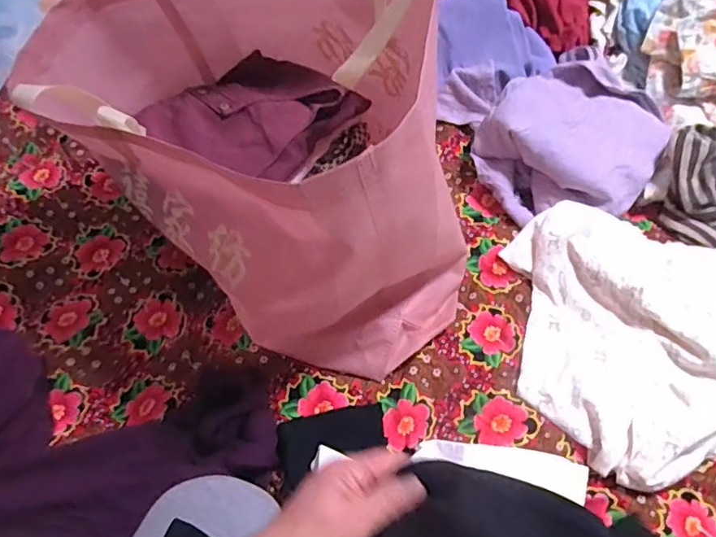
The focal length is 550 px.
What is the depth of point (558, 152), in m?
0.72
